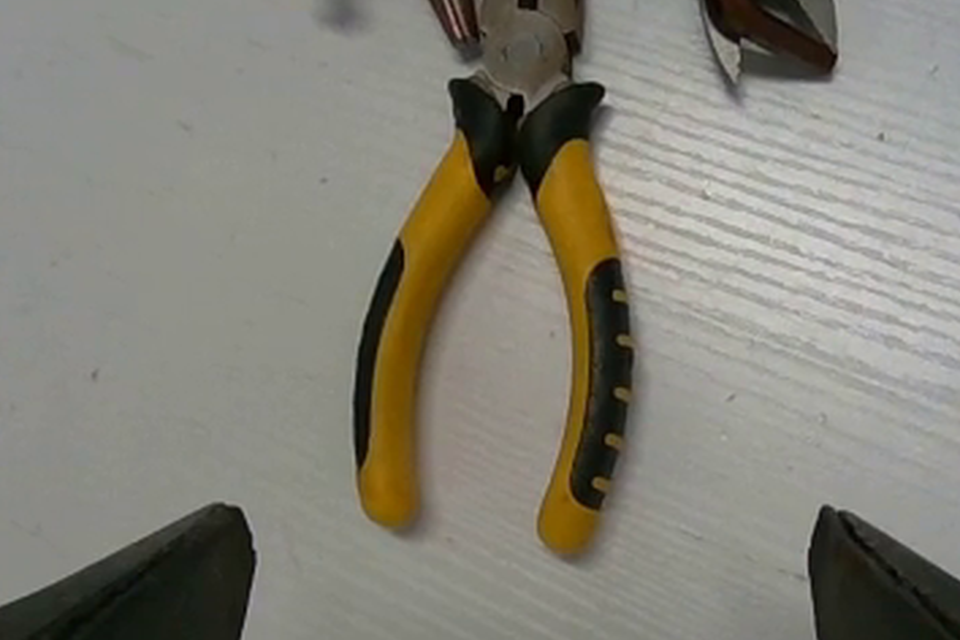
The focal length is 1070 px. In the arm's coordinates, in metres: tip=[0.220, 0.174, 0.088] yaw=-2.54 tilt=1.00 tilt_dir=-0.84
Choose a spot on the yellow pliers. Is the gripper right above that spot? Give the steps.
Yellow pliers: pixel (522, 115)
Going straight down, the gripper lands at: (618, 534)
Error right in the image ≈ -0.019 m
Error up in the image ≈ 0.089 m
Image right, in the arm's axes = (cos(yaw), sin(yaw)) = (cos(-2.54), sin(-2.54)) = (-0.824, -0.566)
Image up, in the arm's axes = (-sin(yaw), cos(yaw)) = (0.566, -0.824)
Move = error right × image right + error up × image up = -0.019 × (-0.824, -0.566) + 0.089 × (0.566, -0.824) = (0.066, -0.063) m
Target = tip + move = (0.220, 0.174) + (0.066, -0.063) = (0.286, 0.111) m
Length of the move = √(0.066² + (-0.063)²) = 0.091 m
Lined up (within 0.02 m)? 0.091 ≥ 0.02, so no
